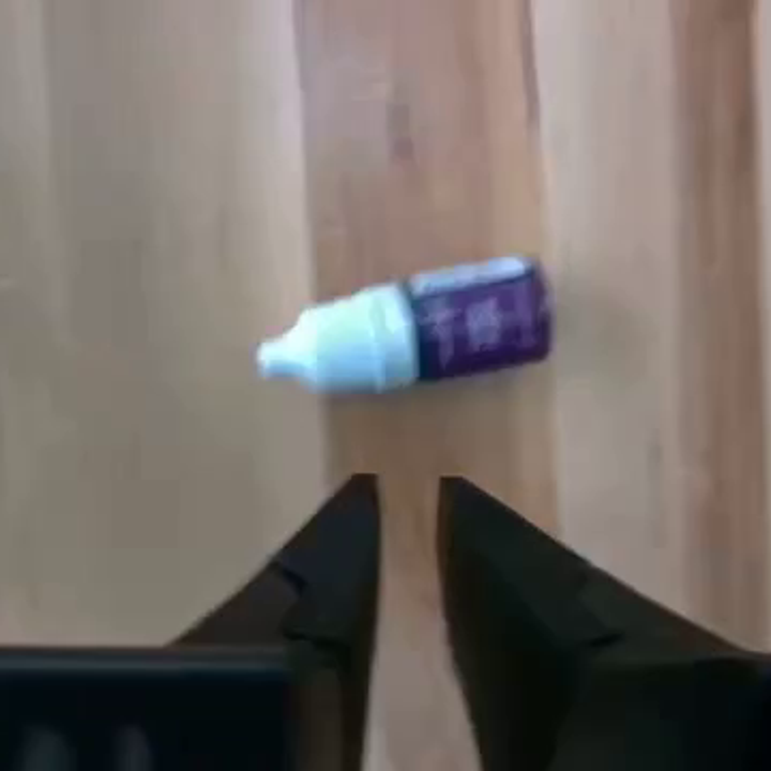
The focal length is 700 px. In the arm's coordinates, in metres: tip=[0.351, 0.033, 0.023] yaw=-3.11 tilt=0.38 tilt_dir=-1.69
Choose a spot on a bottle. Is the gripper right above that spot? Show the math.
Bottle: pixel (444, 324)
Going straight down, the gripper lands at: (402, 495)
Gap right in the picture ≈ 0.006 m
Gap up in the picture ≈ 0.031 m
Picture right, in the arm's axes = (cos(yaw), sin(yaw)) = (cos(-3.11), sin(-3.11)) = (-1.000, -0.032)
Picture up, in the arm's axes = (-sin(yaw), cos(yaw)) = (0.032, -1.000)
Move = gap right · picture right + gap up · picture up = 0.006 · (-1.000, -0.032) + 0.031 · (0.032, -1.000) = (-0.005, -0.031) m
Target = tip + move = (0.351, 0.033) + (-0.005, -0.031) = (0.346, 0.002) m
Length of the move = √((-0.005)² + (-0.031)²) = 0.031 m
Lined up (within 0.02 m)? 0.031 ≥ 0.02, so no
